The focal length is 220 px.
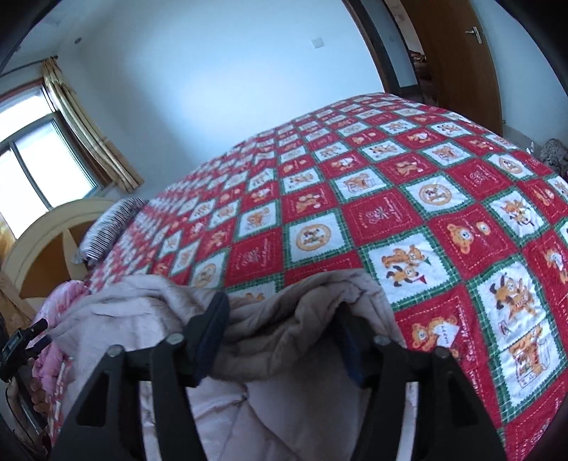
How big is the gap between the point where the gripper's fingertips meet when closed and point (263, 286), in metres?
0.146

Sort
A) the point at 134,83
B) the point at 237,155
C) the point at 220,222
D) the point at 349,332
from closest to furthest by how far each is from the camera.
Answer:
the point at 349,332 → the point at 220,222 → the point at 237,155 → the point at 134,83

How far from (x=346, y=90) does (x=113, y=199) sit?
2.162m

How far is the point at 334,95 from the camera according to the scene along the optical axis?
1.533 m

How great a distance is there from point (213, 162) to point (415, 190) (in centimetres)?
99.2

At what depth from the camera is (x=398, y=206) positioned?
0.852 feet

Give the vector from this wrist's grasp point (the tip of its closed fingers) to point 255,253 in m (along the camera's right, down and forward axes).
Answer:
(-0.035, -0.020, 0.198)

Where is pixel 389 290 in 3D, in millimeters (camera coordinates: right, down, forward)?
(111, 48, 194)

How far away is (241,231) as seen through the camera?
1.267 ft

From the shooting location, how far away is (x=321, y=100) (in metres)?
1.572

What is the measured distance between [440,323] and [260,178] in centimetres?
49.8

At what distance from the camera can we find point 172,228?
60.2cm

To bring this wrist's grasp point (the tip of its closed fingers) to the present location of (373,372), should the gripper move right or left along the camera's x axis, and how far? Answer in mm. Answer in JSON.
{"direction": "right", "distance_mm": 32}

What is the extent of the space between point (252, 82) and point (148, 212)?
4.489ft

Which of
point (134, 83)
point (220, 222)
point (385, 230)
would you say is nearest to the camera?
point (385, 230)

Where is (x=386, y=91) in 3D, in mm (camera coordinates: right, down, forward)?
(1002, -1391, 1457)

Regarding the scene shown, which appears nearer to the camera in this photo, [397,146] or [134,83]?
[397,146]

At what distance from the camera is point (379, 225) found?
256 mm

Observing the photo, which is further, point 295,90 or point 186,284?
point 295,90

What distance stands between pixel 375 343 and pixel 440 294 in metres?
0.148

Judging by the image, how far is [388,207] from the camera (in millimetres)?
268

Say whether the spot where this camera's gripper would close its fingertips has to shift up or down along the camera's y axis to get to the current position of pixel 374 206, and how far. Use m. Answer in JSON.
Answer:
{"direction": "up", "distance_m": 0.087}

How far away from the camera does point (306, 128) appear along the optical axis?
0.747 m

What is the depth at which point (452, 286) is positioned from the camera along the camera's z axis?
157 mm

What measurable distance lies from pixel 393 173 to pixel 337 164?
13.5 cm

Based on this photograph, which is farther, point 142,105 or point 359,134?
point 142,105

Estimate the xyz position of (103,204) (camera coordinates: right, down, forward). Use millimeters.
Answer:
(-1327, -291, 1249)
